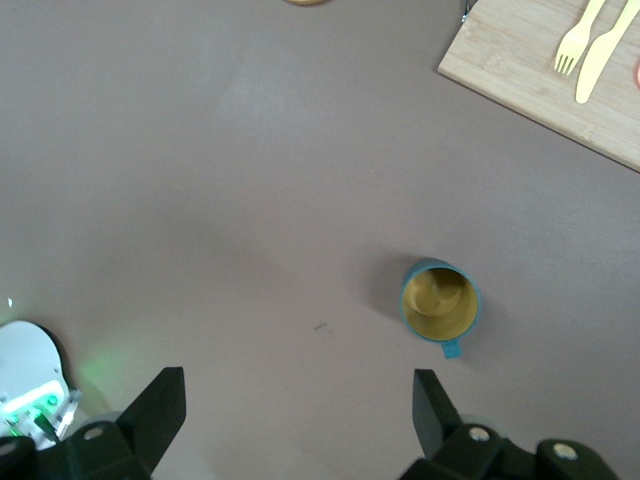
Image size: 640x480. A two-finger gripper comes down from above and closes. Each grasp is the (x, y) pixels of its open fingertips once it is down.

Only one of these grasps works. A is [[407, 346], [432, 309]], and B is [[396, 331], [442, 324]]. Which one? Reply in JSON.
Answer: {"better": "A", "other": "finger_hits_object"}

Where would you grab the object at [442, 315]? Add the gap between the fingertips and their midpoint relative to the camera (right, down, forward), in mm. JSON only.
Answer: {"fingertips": [[391, 317], [467, 347]], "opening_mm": 90, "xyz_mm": [119, 99, 436]}

